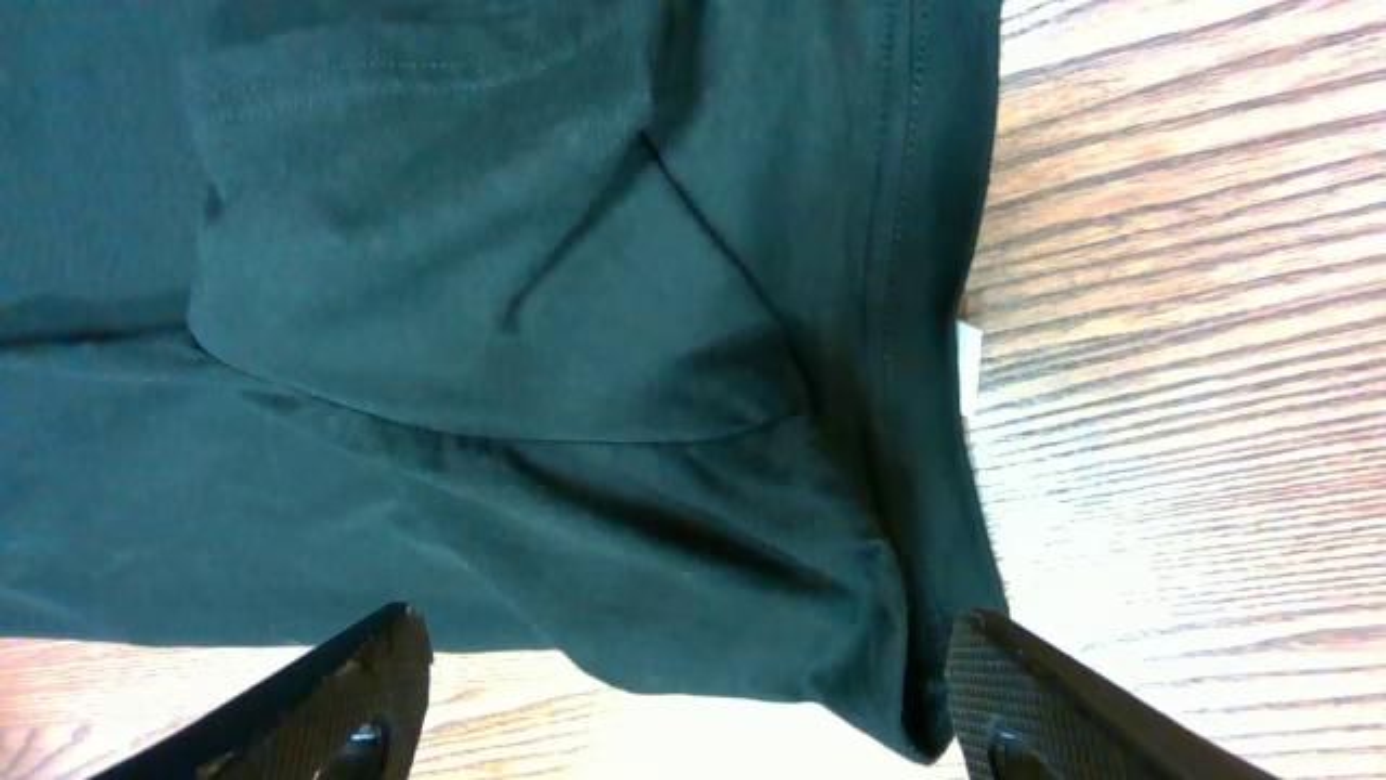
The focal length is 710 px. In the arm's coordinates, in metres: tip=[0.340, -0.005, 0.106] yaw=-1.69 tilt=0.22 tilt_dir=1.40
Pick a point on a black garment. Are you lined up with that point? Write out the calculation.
Black garment: at (542, 393)
Spot straight below the gripper: (776, 354)
Gap right in the picture ≈ -0.069 m
Gap up in the picture ≈ -0.017 m
Picture right, in the arm's axes = (cos(yaw), sin(yaw)) = (cos(-1.69), sin(-1.69)) = (-0.119, -0.993)
Picture up, in the arm's axes = (-sin(yaw), cos(yaw)) = (0.993, -0.119)
Move = gap right * picture right + gap up * picture up = -0.069 * (-0.119, -0.993) + (-0.017) * (0.993, -0.119) = (-0.009, 0.071) m
New position = tip + move = (0.340, -0.005) + (-0.009, 0.071) = (0.331, 0.066) m
Length of the move = sqrt((-0.009)^2 + 0.071^2) = 0.072 m
Lined up (within 0.02 m)? 0.072 >= 0.02, so no
